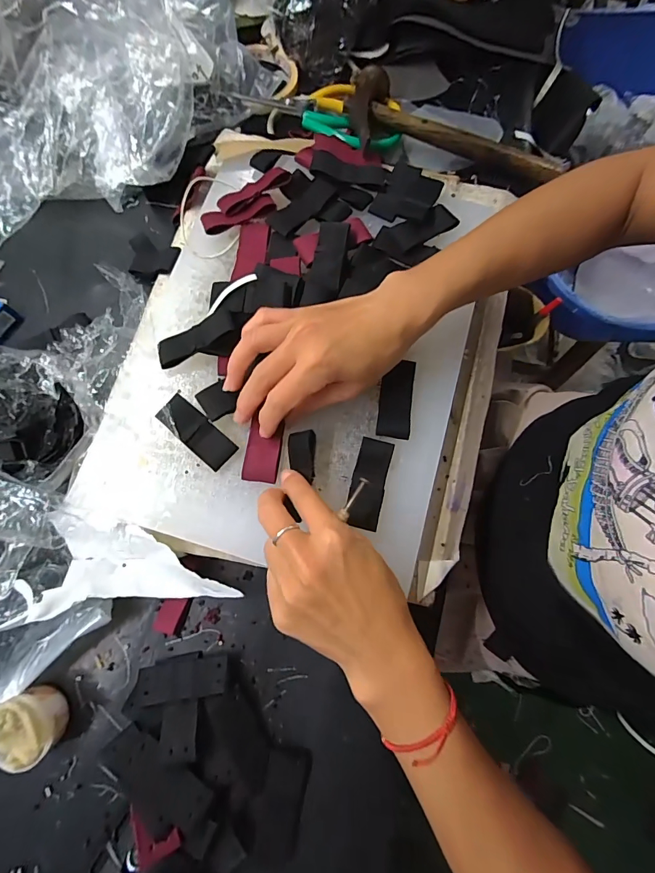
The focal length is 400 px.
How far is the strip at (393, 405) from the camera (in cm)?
31.8
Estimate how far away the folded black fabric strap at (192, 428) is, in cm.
30.9
